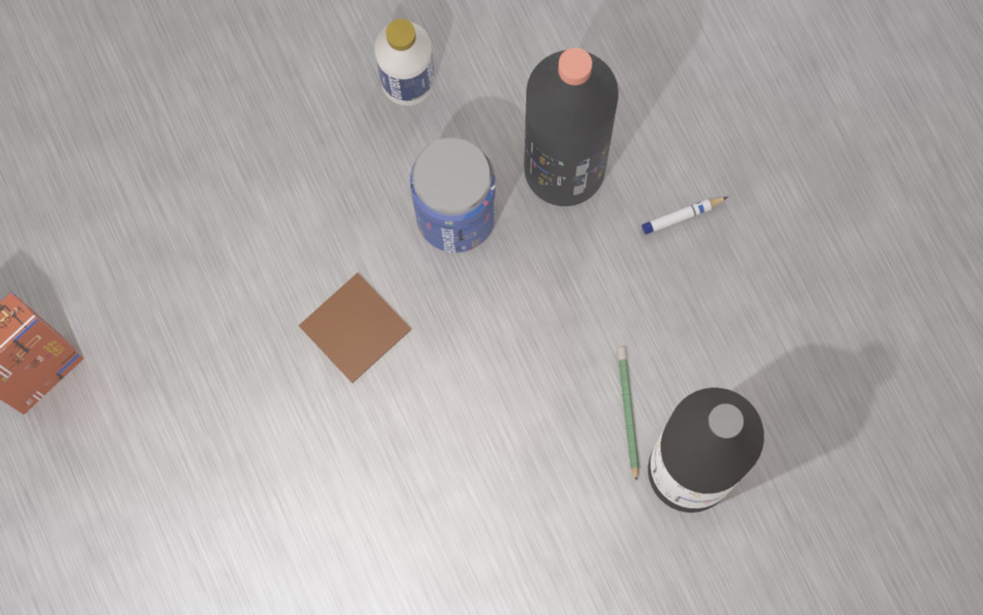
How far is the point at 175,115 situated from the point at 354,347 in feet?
1.070

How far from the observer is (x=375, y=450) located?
185.4 centimetres

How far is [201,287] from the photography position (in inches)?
74.61

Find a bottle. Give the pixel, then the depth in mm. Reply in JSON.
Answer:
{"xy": [405, 62], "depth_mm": 1835}

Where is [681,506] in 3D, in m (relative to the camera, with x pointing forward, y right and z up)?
(1.804, 0.192, -0.201)

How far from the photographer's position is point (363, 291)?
74.28 inches

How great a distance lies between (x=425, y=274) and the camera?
1.896m

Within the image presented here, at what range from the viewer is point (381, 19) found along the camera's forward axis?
77.24 inches

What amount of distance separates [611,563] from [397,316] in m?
0.341

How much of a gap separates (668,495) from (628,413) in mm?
111

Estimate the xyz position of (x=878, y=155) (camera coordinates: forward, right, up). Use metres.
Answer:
(1.922, 0.417, 0.163)

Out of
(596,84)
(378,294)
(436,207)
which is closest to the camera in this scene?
(596,84)

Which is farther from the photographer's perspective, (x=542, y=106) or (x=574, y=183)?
(x=574, y=183)

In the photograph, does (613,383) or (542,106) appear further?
(613,383)

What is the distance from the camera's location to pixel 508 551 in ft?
6.002

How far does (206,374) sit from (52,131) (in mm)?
322

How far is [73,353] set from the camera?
1.840m

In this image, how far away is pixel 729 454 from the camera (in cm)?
157.9
